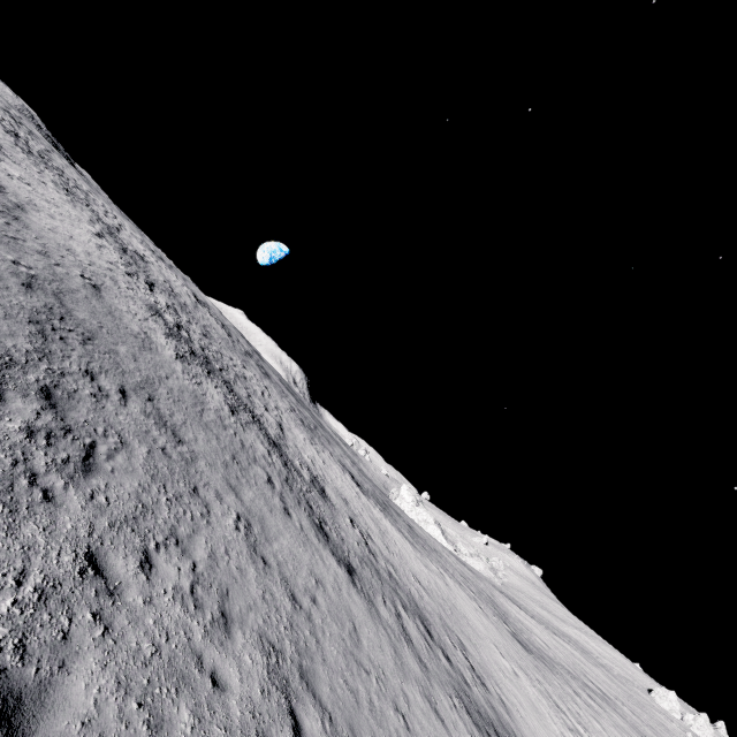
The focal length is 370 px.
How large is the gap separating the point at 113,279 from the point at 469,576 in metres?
45.9

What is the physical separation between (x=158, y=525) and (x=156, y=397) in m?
5.83

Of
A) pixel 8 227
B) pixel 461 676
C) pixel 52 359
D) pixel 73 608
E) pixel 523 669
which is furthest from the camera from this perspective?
pixel 523 669

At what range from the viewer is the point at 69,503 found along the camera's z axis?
632cm

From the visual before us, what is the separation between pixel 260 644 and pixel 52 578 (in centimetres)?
435

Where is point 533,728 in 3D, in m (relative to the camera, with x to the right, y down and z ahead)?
(8.16, 17.78, 18.20)

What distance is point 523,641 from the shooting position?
3281 cm

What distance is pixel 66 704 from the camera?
168 inches

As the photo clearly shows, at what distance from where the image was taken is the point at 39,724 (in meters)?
3.95

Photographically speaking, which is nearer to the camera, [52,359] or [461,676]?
[52,359]

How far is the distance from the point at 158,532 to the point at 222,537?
2.14m

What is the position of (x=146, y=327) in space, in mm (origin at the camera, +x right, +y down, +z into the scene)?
(-10565, -1948, 17562)

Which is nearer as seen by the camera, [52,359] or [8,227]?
[52,359]

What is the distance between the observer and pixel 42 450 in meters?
6.67

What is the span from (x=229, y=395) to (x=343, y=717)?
52.6ft

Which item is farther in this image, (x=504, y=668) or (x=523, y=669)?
(x=523, y=669)

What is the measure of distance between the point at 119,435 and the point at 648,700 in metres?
73.3

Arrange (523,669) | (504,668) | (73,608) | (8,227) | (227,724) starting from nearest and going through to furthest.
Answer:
(73,608) → (227,724) → (8,227) → (504,668) → (523,669)

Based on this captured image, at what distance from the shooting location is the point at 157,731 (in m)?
4.86

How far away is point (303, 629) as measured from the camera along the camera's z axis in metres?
9.36

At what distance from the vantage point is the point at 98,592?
5.59 metres

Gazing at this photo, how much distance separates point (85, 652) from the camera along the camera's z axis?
191 inches

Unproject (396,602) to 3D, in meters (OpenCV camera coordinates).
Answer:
(1.29, 10.72, 16.86)
